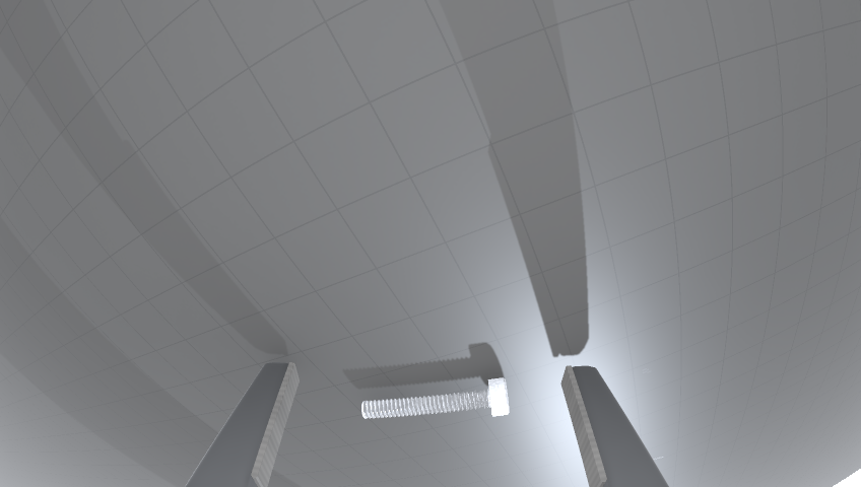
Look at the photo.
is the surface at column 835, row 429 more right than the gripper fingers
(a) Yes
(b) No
a

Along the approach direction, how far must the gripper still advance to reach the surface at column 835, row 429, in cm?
1.5 cm.

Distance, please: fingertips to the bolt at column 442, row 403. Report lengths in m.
0.009 m.

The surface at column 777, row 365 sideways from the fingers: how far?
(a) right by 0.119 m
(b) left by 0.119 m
a

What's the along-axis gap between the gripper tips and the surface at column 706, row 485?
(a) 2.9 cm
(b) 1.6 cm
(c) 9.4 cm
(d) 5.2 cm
b

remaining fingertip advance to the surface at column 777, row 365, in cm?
0.5 cm.

